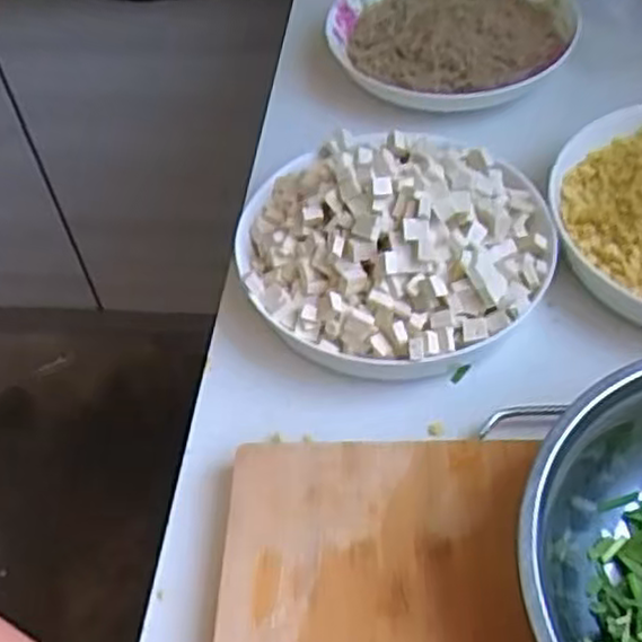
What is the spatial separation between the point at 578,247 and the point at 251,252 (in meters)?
0.208

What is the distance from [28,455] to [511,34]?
1045 millimetres

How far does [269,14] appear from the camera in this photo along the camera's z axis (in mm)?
871

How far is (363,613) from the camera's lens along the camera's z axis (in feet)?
1.294

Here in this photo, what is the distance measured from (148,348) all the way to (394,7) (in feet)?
2.751

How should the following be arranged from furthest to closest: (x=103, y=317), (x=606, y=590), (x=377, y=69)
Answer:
(x=103, y=317), (x=377, y=69), (x=606, y=590)

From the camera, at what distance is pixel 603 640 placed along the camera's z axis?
14.55 inches

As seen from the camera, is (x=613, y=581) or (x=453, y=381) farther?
(x=453, y=381)

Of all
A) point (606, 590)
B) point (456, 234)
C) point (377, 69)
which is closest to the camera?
point (606, 590)

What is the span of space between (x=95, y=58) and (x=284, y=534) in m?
0.723

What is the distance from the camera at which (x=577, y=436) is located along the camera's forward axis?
15.06 inches

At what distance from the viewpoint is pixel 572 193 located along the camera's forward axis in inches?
21.41

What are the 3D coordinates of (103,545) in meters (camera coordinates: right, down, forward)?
(-0.332, 0.342, 1.272)

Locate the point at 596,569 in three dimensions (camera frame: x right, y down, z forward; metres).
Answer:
(0.130, 0.117, 0.394)

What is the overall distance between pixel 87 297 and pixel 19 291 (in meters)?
0.121

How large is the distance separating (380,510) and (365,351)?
0.317 ft

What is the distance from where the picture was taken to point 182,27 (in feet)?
2.973

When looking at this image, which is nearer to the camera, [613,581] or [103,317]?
[613,581]

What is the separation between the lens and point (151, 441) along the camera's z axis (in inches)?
50.70

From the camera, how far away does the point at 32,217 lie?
1193 millimetres

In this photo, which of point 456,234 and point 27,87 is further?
point 27,87

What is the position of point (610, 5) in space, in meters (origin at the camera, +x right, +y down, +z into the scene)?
(0.225, -0.245, 0.632)

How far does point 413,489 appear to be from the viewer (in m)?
0.432
